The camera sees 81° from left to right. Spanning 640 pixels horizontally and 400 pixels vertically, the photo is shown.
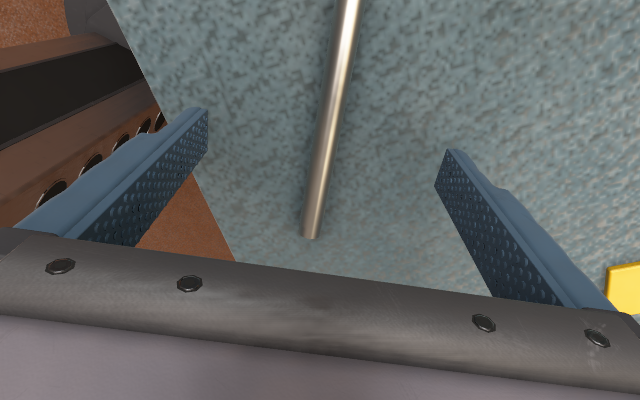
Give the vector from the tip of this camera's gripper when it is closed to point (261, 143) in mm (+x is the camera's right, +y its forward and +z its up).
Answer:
(-41, 34, 8)

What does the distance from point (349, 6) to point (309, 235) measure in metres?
0.14

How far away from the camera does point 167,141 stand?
0.503 feet

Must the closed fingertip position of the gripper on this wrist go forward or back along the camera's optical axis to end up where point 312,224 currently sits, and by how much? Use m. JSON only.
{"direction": "forward", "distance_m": 0.044}

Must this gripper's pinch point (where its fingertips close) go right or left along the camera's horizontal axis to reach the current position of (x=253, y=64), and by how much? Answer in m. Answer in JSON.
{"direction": "left", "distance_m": 0.042}

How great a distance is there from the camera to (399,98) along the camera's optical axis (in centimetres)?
22.4

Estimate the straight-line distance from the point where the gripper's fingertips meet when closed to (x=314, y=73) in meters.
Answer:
0.05

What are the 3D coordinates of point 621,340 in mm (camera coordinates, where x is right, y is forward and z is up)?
(62, 77, -29)

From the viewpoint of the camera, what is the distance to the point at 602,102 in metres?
0.22

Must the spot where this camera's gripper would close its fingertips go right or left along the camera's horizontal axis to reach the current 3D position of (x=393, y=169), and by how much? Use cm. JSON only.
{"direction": "right", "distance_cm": 4.5}

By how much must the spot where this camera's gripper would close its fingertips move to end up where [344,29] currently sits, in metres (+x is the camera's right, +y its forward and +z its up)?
(0.009, -0.014, 0.060)

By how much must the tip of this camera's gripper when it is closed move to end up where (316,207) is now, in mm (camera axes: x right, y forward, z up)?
(-6, 38, -33)

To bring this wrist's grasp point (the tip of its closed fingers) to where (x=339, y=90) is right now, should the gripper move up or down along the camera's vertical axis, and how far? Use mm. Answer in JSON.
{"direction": "up", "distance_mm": 33}

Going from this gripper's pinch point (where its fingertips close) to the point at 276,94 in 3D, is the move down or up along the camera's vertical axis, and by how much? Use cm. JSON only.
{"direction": "up", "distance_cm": 3.5}

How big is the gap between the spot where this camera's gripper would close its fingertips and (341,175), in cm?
4.7

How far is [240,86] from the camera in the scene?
223mm

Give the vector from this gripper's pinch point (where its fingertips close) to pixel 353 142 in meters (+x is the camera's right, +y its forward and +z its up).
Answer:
(0.018, 0.032, 0.009)

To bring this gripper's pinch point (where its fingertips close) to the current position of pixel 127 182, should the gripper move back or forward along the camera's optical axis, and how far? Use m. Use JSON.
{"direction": "back", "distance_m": 0.085}
